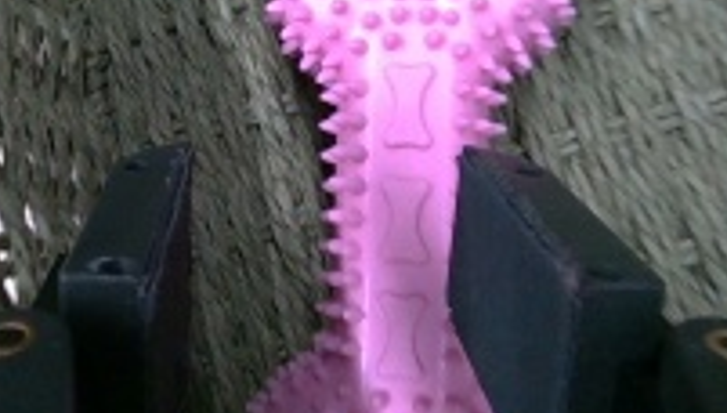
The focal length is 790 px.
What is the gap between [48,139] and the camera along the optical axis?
0.424ft

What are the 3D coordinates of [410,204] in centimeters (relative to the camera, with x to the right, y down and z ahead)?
(0.7, 0.0, 13.1)

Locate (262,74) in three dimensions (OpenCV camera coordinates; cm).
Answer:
(-2.3, -3.0, 17.3)

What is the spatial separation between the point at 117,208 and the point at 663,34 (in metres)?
0.128

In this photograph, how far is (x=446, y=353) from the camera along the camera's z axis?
128 mm

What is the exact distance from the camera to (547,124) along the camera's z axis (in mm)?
171

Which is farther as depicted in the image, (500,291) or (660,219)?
(660,219)

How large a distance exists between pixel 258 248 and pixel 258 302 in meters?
0.012

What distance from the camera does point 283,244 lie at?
173mm

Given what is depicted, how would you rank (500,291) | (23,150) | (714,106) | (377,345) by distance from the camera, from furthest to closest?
1. (714,106)
2. (377,345)
3. (23,150)
4. (500,291)

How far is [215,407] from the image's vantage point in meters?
0.175

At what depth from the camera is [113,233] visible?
77 millimetres

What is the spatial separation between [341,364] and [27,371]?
8.0cm

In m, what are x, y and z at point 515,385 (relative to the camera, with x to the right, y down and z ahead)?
(0.015, 0.018, 0.085)

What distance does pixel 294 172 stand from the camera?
17.3 cm

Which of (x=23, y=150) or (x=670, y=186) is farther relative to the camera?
(x=670, y=186)

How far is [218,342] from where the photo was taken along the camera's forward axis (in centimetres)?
17.4

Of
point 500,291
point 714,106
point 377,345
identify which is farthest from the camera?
point 714,106

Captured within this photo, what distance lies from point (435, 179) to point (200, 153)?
0.214 feet

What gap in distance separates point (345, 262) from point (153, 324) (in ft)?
0.219

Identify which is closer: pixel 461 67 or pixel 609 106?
pixel 461 67

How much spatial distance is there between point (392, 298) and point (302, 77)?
0.064 meters

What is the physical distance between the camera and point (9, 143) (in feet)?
0.344
